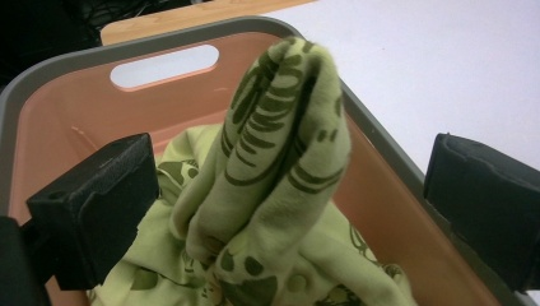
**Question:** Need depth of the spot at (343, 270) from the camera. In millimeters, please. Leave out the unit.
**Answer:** 125

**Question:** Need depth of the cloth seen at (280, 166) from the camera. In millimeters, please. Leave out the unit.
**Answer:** 81

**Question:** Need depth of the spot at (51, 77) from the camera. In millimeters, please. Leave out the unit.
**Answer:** 179

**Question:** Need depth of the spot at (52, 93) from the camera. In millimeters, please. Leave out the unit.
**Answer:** 183

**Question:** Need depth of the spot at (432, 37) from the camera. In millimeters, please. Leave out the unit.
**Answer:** 384

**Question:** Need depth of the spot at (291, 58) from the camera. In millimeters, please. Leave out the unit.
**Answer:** 66

